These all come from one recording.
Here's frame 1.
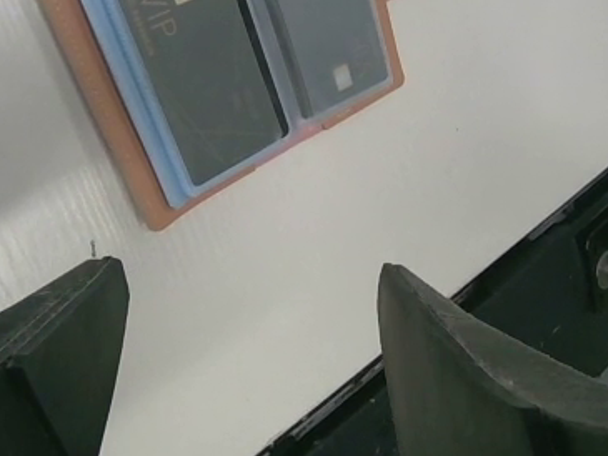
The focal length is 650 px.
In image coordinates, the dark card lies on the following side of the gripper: left.
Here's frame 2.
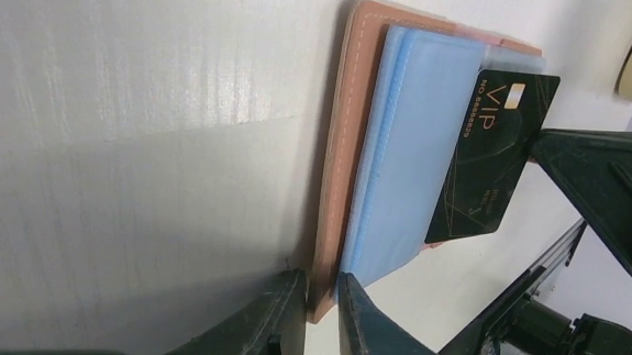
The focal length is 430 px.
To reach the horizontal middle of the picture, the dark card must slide left.
